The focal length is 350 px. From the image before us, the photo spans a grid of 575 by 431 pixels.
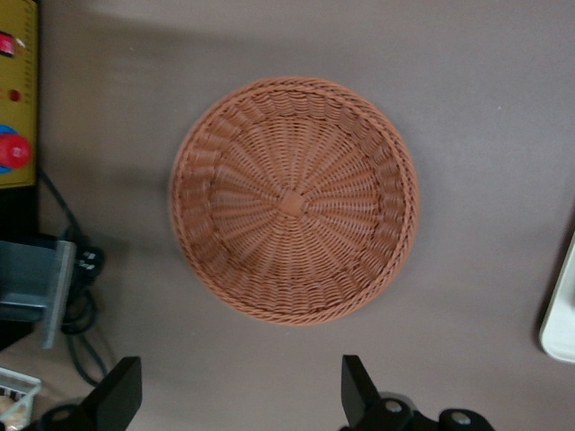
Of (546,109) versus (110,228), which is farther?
(110,228)

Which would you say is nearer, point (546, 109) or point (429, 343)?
point (546, 109)

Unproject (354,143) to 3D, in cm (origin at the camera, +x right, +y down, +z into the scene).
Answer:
(7.8, -9.3, 42.1)

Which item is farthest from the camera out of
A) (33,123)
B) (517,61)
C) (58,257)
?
(33,123)

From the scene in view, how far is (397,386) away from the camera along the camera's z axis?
48.7cm

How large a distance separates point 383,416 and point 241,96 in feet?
1.169

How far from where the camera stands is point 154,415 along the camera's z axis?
540 millimetres

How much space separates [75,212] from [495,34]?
58.6cm

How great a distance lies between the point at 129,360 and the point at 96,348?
47.9cm

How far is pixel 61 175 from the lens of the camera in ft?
1.592

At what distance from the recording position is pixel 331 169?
0.435 meters

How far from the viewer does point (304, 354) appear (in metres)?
0.494

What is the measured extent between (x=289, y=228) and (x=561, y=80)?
0.362m

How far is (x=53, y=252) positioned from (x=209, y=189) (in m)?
0.212

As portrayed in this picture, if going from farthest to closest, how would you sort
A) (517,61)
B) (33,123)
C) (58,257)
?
1. (33,123)
2. (58,257)
3. (517,61)

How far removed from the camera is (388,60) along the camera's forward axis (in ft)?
1.366

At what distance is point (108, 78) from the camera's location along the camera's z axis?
17.91 inches

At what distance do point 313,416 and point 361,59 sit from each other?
494mm

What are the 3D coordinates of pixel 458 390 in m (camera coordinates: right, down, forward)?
(0.233, 0.235, 0.478)

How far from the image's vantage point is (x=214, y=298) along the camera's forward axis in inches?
19.41

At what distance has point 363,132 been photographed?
401 millimetres

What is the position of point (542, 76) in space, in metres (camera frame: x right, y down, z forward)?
(0.292, -0.166, 0.402)

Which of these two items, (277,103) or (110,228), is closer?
(277,103)
